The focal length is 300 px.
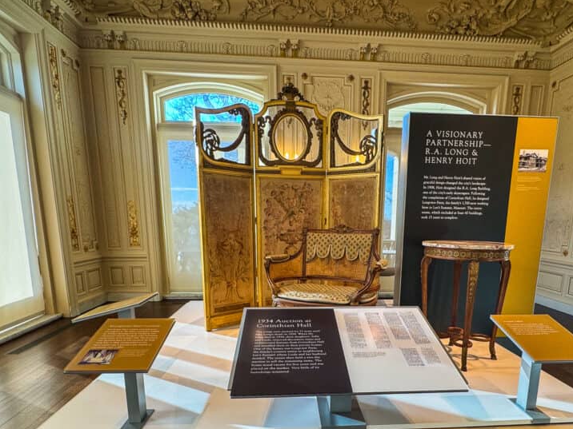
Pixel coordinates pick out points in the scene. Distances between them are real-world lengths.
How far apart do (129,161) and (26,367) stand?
125 inches

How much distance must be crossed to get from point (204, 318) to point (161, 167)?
293 cm

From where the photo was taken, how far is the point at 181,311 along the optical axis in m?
3.80

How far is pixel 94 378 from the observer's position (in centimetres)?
234

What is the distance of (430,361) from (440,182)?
172 cm

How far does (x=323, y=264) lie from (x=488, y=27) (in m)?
4.66

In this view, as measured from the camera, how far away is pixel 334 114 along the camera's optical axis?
11.8 feet

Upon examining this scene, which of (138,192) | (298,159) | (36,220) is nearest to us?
(298,159)

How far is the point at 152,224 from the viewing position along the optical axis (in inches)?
205

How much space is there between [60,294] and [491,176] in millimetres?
5383

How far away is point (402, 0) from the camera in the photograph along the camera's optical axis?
15.3 ft

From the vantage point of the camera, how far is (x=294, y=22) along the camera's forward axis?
5.01m

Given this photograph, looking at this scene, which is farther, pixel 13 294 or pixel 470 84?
pixel 470 84

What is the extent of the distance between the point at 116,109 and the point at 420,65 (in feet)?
15.9

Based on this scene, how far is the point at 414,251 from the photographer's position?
2.60m

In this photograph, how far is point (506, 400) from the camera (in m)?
1.60

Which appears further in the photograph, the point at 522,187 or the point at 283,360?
the point at 522,187

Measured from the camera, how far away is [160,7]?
16.5ft

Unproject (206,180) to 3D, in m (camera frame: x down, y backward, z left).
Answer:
(-0.30, -3.20, 0.75)

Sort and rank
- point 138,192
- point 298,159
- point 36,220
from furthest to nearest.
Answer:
point 138,192 → point 36,220 → point 298,159

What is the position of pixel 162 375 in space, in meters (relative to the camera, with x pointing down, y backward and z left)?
(1.21, -2.21, 0.89)

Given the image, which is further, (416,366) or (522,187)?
(522,187)

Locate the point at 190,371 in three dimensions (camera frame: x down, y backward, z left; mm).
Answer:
(1215, -2262, 714)
